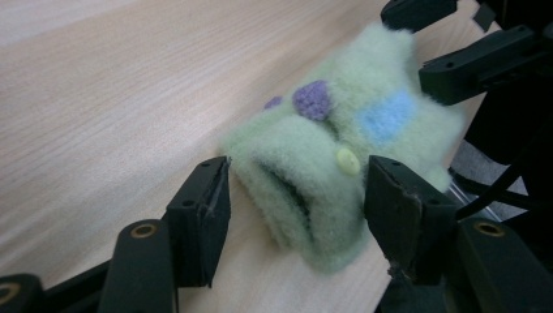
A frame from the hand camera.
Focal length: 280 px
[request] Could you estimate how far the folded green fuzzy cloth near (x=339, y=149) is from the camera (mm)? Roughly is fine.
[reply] 113 millimetres.
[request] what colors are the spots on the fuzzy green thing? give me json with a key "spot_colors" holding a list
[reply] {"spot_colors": ["purple", "blue", "yellow-green"]}
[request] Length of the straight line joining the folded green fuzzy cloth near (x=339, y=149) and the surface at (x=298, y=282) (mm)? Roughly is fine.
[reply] 62 millimetres.
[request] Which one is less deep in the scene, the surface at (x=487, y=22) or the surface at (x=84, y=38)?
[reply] The surface at (x=84, y=38).
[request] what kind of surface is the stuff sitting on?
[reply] a light wood-grain tabletop
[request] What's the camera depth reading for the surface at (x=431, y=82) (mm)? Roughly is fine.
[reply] 124 millimetres.
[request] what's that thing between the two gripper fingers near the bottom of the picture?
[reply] a fuzzy, folded cloth
